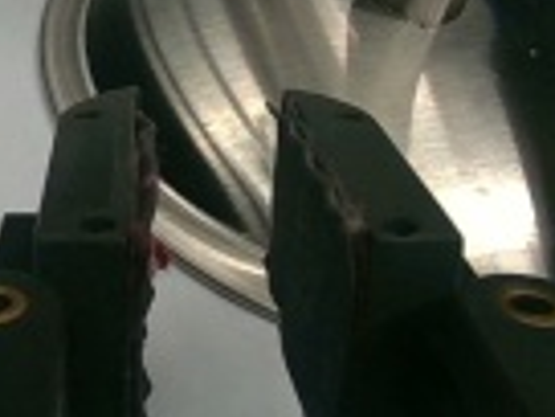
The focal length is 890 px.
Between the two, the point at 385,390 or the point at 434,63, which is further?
the point at 434,63

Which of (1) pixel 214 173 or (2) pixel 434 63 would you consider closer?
(1) pixel 214 173

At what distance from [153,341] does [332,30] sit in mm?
90

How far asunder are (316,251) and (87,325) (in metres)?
0.023

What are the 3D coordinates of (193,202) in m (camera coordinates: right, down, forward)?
(-0.015, -0.001, 0.157)

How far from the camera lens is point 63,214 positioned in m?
0.078

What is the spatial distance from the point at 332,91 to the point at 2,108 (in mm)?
67

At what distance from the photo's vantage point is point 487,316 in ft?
0.242

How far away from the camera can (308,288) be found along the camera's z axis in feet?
0.291

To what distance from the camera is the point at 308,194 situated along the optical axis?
0.089 meters

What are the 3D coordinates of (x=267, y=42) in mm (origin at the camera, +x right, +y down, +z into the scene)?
(-3, -36, 191)

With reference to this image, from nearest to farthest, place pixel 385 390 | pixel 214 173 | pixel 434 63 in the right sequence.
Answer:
pixel 385 390 < pixel 214 173 < pixel 434 63

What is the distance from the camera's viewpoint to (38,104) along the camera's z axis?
0.168m

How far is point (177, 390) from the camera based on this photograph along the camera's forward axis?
136mm

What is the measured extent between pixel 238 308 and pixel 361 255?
7.3cm

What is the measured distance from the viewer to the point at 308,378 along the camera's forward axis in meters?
0.090

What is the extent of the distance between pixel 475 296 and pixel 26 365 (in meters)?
0.036

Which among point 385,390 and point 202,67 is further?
point 202,67

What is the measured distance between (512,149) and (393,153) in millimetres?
100

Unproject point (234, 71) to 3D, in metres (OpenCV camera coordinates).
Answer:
(-0.009, -0.028, 0.183)

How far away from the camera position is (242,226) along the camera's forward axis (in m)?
0.156

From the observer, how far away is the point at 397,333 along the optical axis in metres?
0.079

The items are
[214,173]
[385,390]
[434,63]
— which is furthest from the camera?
[434,63]
